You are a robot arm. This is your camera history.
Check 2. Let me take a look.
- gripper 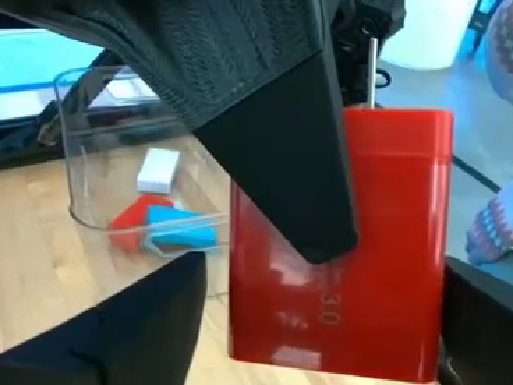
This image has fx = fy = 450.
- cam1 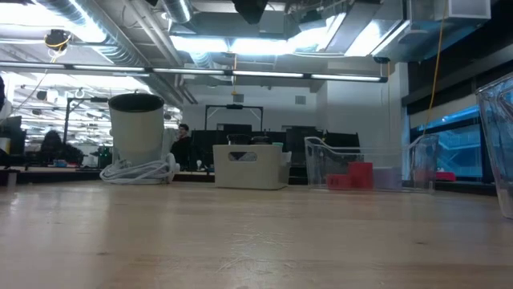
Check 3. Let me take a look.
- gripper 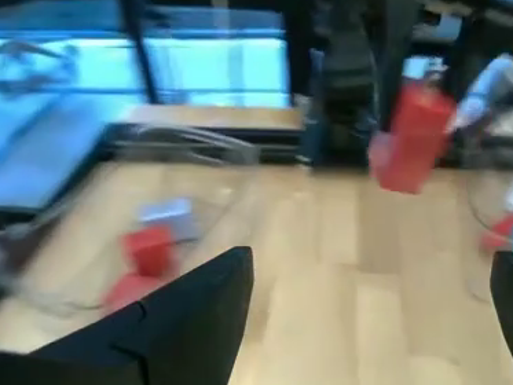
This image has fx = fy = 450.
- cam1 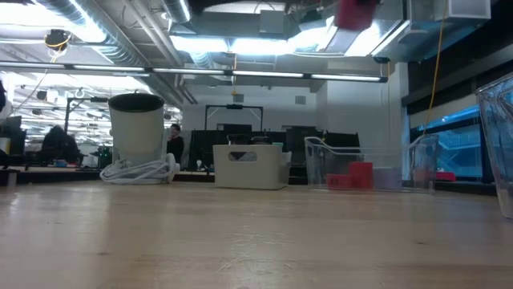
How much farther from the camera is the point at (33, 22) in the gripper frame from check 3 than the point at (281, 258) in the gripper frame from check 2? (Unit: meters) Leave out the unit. 3.235
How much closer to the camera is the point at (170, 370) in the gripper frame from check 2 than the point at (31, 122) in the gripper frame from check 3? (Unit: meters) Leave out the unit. 2.492
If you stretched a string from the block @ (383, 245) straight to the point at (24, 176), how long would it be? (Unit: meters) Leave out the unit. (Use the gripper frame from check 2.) 0.488
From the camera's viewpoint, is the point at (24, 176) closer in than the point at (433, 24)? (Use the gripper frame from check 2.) Yes.
